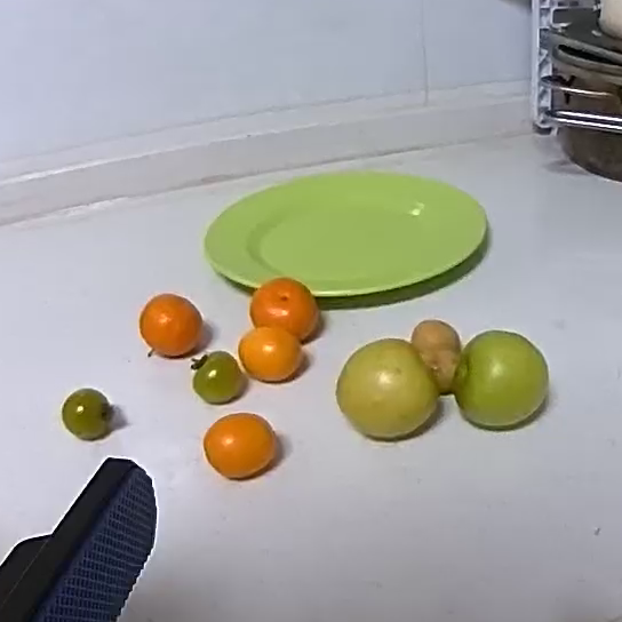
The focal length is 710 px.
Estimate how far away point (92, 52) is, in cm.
62.3
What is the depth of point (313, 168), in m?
0.727
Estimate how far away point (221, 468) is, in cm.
32.6
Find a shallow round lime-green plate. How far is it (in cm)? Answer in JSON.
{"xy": [336, 231], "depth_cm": 56.9}
